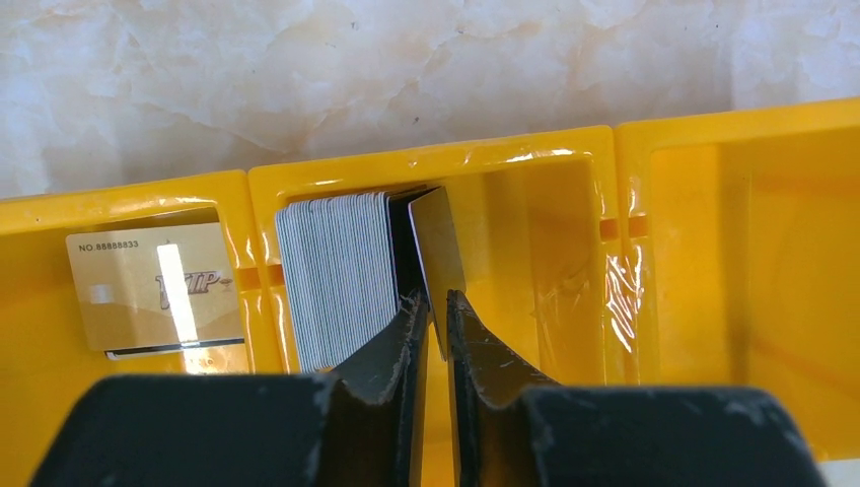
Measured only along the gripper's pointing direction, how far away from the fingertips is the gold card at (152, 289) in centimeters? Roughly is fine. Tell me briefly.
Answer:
3 cm forward.
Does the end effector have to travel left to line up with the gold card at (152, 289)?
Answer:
Yes.
